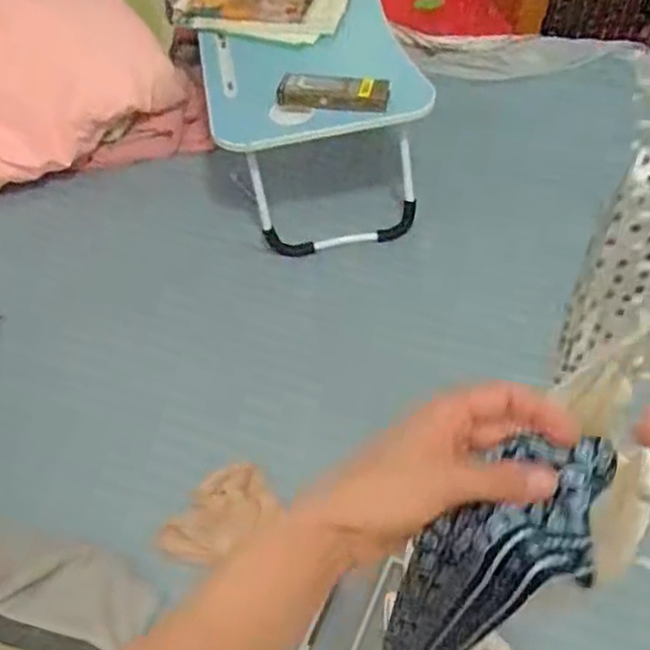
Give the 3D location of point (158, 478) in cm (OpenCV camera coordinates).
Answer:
(-36.5, 33.6, 153.3)

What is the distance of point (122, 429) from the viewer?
5.121 feet

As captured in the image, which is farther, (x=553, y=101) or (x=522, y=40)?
(x=522, y=40)

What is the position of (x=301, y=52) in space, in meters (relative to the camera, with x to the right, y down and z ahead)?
(-0.043, -0.505, 1.331)

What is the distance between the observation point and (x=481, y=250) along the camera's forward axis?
4.285 ft

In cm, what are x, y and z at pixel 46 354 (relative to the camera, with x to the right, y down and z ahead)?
(-62.4, 6.7, 158.3)

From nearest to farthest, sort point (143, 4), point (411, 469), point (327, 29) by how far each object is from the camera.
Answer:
point (411, 469), point (327, 29), point (143, 4)

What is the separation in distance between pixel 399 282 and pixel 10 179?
826 millimetres

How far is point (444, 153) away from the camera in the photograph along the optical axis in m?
1.29

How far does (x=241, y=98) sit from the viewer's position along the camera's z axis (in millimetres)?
1283

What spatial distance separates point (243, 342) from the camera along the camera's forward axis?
1.52m

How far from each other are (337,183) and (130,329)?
58.1 centimetres

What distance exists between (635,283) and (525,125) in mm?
811

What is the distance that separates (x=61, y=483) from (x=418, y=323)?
84.6 centimetres

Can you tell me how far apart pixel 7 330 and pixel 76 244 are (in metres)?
0.25

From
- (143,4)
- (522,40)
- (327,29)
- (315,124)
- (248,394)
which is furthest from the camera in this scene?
(143,4)

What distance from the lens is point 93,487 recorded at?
1532 millimetres

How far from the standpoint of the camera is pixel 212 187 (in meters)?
1.49

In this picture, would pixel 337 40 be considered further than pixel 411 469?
Yes

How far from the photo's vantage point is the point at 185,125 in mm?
1551

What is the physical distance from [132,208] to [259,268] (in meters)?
0.31

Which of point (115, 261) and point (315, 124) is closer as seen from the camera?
point (315, 124)

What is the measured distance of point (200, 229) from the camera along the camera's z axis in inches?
59.70
